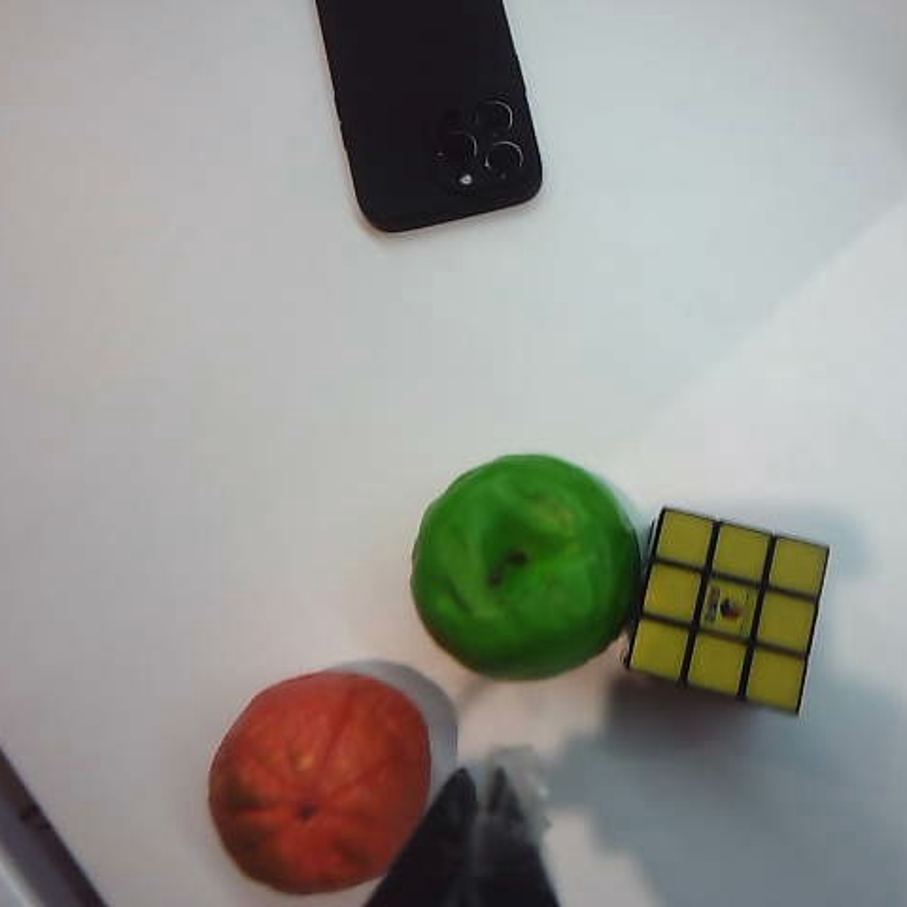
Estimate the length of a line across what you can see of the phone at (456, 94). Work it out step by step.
True span ≈ 8.0 cm
Edges: (340, 120), (521, 81)
Apparent span = √((521 − 340)² + (120 − 81)²) = 185 px
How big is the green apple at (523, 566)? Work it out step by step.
True span ≈ 7.3 cm
Edges: (412, 566), (637, 566)
Apparent span = 637 − 412 = 225 px
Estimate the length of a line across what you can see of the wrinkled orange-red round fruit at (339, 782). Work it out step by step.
True span ≈ 6.9 cm
Edges: (210, 782), (429, 782)
Apparent span = 429 − 210 = 219 px
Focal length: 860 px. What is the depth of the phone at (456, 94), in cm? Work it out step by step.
Distance from the camera = focal length × true span ÷ apparent span = 860 × 8.0 ÷ 185 = 37.2 cm
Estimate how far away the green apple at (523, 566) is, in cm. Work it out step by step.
Distance from the camera = focal length × true span ÷ apparent span = 860 × 7.3 ÷ 225 = 27.9 cm
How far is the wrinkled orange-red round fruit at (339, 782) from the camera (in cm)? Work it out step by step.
Distance from the camera = focal length × true span ÷ apparent span = 860 × 6.9 ÷ 219 = 27.1 cm
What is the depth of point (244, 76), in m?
0.386
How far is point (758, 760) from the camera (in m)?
0.326
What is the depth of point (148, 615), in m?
0.344
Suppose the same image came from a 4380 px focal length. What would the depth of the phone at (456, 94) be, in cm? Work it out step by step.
Distance from the camera = focal length × true span ÷ apparent span = 4380 × 8.0 ÷ 185 = 189.4 cm
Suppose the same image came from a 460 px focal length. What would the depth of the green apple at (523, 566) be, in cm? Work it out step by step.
Distance from the camera = focal length × true span ÷ apparent span = 460 × 7.3 ÷ 225 = 14.9 cm
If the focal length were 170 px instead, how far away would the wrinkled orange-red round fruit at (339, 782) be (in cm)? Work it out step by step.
Distance from the camera = focal length × true span ÷ apparent span = 170 × 6.9 ÷ 219 = 5.4 cm
